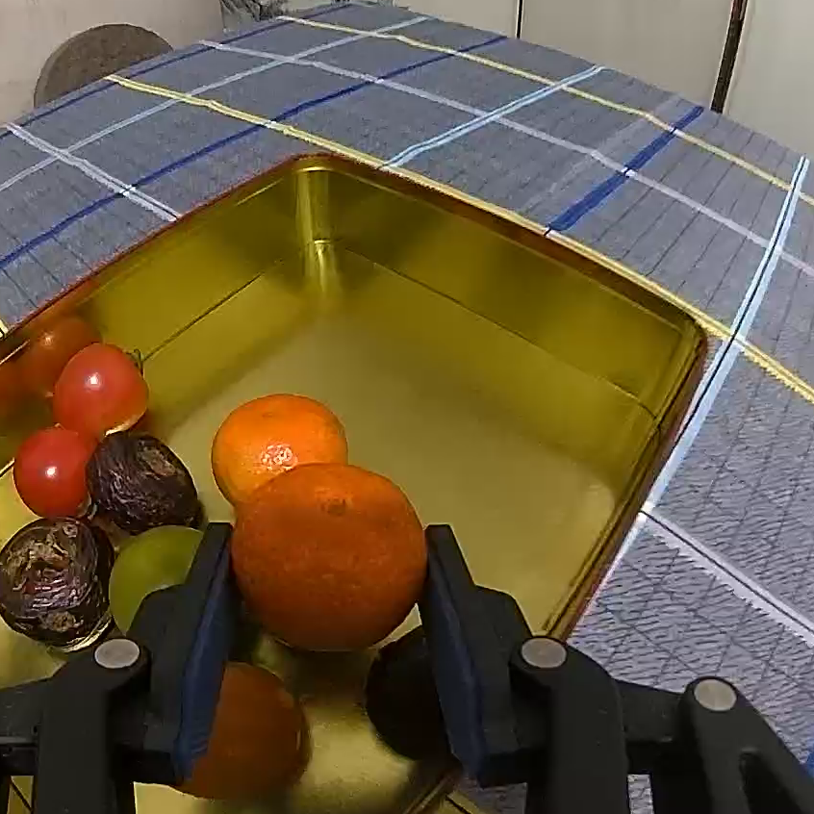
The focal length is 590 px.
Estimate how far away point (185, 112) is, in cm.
39.7
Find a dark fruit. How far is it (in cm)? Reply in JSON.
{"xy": [139, 486], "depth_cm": 15.8}
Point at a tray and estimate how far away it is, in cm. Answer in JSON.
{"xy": [487, 365], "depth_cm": 21.6}
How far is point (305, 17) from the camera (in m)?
0.56
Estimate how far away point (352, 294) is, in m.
0.24
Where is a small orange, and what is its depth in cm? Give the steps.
Position in the image: (273, 434)
Endpoints: (211, 465), (335, 416)
Size in the image = √((335 − 211)² + (465 − 416)²) = 133 px
Real size ≈ 3.8 cm
Distance = focal length × real size ÷ size in the image = 590 × 3.8 ÷ 133 = 16.9 cm
